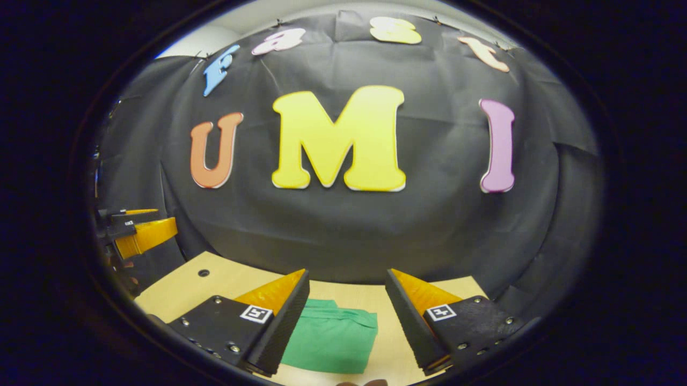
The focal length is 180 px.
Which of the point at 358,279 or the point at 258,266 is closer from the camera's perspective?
the point at 358,279

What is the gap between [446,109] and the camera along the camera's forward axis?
1.119 feet

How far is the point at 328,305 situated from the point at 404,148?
20.23 inches

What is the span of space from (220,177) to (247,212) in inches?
6.71

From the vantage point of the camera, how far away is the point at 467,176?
35.7cm

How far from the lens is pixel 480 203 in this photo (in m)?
0.364

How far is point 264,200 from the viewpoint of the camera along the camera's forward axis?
0.459 meters

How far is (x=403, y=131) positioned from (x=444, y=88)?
23.0 centimetres

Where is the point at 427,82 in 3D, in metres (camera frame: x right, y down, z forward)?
(0.237, -0.373, 0.334)

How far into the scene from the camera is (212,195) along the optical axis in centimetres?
47.9

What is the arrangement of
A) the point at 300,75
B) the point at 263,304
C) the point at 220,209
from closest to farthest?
the point at 263,304 → the point at 300,75 → the point at 220,209

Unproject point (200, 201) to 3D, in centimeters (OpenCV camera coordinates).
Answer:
(-56.0, 1.6, 49.1)

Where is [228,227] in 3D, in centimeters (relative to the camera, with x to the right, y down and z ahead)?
(-40.5, 11.9, 49.5)

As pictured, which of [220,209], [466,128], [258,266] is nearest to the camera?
[466,128]

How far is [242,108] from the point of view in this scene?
0.416 meters

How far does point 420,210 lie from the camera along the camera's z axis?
398mm

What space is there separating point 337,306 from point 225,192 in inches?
20.93

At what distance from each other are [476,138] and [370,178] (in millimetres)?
332

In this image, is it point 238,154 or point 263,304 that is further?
point 238,154

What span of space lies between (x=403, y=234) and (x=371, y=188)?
16.3 centimetres

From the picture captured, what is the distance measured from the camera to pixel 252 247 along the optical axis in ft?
1.655

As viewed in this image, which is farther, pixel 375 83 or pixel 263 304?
pixel 375 83

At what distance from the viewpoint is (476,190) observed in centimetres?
35.8
